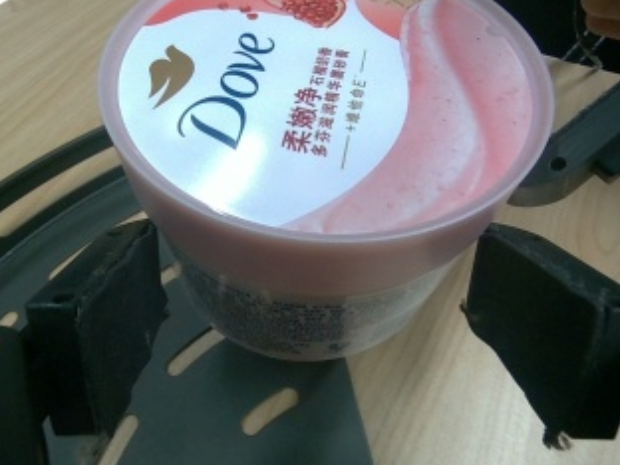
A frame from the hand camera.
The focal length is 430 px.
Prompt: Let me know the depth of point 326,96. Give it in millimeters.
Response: 77 millimeters

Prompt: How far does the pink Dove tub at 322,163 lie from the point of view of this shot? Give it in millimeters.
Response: 69 millimeters

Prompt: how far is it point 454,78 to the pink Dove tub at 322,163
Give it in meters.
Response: 0.032 meters

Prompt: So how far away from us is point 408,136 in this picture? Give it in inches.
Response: 2.9 inches

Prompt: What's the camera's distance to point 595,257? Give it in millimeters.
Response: 217 millimeters

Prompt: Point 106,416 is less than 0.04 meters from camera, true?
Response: nope

